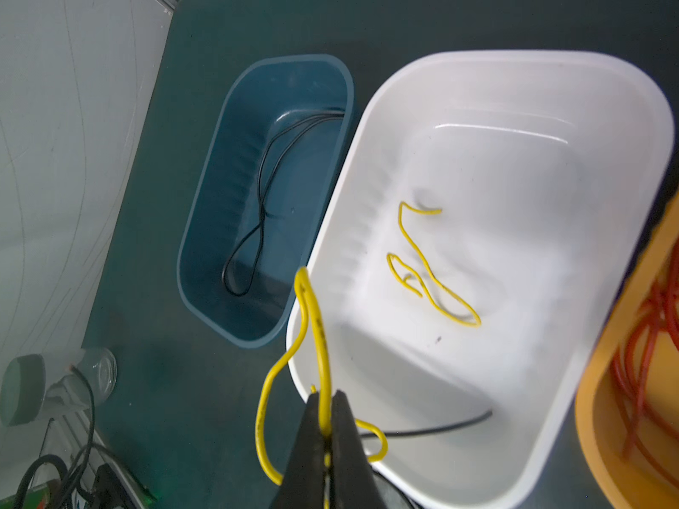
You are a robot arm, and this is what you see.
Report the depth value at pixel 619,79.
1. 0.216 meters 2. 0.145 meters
2
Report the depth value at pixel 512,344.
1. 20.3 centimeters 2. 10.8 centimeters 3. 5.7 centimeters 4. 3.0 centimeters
1
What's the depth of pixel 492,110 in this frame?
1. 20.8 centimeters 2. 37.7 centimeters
1
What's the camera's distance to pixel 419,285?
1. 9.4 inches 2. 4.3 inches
1
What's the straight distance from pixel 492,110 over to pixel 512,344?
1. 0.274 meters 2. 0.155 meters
2
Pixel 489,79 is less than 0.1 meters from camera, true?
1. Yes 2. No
2
